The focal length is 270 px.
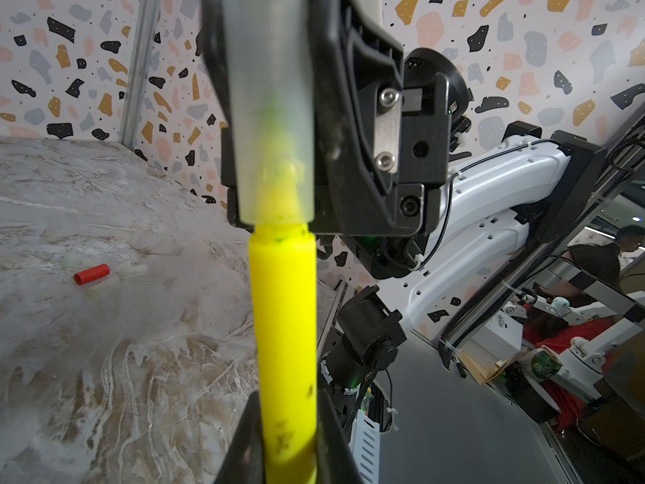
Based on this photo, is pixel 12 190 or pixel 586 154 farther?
pixel 12 190

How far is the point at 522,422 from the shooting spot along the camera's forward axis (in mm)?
649

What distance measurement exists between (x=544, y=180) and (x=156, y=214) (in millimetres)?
618

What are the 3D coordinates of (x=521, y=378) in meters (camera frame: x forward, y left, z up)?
(0.730, -0.494, -0.323)

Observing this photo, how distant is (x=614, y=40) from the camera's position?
537 mm

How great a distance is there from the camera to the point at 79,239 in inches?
14.94

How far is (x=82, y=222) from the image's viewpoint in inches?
16.17

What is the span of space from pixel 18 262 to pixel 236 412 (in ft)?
1.066

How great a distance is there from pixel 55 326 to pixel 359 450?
0.396m

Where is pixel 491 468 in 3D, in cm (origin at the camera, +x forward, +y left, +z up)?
(47.5, -28.1, -35.6)

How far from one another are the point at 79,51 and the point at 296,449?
85.5cm

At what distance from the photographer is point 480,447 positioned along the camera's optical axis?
0.503 m

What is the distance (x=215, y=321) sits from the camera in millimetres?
398

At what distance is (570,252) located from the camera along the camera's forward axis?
1.957ft

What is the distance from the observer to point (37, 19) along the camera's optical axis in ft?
1.583

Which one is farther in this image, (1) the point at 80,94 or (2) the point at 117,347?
(1) the point at 80,94
